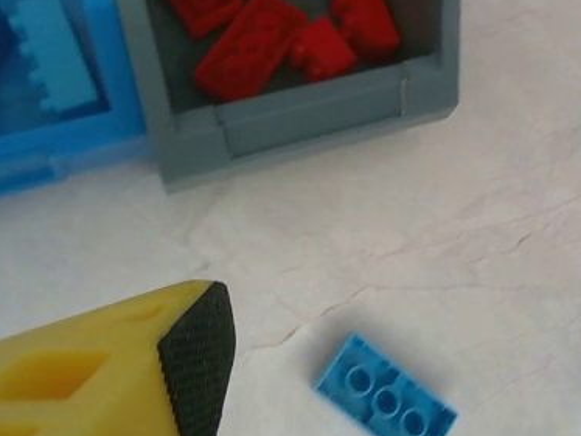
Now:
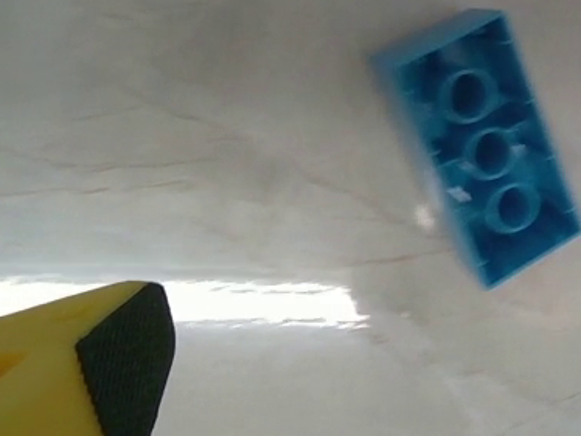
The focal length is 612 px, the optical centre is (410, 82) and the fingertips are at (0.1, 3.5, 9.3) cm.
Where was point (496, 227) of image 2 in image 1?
out of view
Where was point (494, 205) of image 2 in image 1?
[403, 427]
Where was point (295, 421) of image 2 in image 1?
out of view
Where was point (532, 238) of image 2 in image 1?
[433, 434]
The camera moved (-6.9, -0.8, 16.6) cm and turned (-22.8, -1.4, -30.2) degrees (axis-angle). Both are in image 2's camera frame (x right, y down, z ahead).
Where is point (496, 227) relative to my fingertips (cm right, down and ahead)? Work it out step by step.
Same point in image 1: out of view, so can't triangulate
Depth ≈ 15.3 cm
Right of the camera = (x - centre x) × depth / focal length = (496 - 410) × 15.3 / 612 = 2.1 cm
Down from the camera = (y - centre y) × depth / focal length = (227 - 82) × 15.3 / 612 = 3.6 cm
Offset = (right, down, depth) - fingertips = (2.1, 3.6, 15.3) - (0.1, 3.5, 9.3) = (2.0, 0.1, 6.0) cm
Between the fingers? no
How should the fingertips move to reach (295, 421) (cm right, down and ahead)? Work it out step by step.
Same point in image 1: out of view, so can't triangulate
Depth ≈ 16.6 cm
Right of the camera = (x - centre x) × depth / focal length = (295 - 410) × 16.6 / 612 = -3.1 cm
Down from the camera = (y - centre y) × depth / focal length = (421 - 82) × 16.6 / 612 = 9.2 cm
Offset = (right, down, depth) - fingertips = (-3.1, 9.2, 16.6) - (0.1, 3.5, 9.3) = (-3.2, 5.7, 7.3) cm
Between the fingers? no
